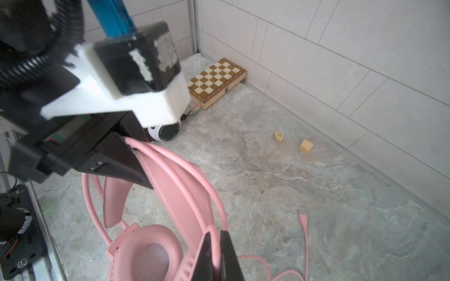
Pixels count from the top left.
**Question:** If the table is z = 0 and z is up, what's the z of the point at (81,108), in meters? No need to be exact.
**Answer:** 0.33 meters.

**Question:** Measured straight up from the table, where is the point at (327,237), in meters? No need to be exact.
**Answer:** 0.00 meters.

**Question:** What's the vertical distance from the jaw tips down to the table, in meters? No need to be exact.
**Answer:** 0.30 meters.

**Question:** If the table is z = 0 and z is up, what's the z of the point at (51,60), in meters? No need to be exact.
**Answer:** 0.35 meters.

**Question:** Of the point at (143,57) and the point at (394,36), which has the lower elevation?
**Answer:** The point at (394,36).

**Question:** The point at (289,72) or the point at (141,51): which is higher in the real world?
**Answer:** The point at (141,51).

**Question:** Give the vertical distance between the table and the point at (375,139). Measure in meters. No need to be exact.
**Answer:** 0.06 meters.

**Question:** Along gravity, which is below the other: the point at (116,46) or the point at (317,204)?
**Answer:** The point at (317,204).

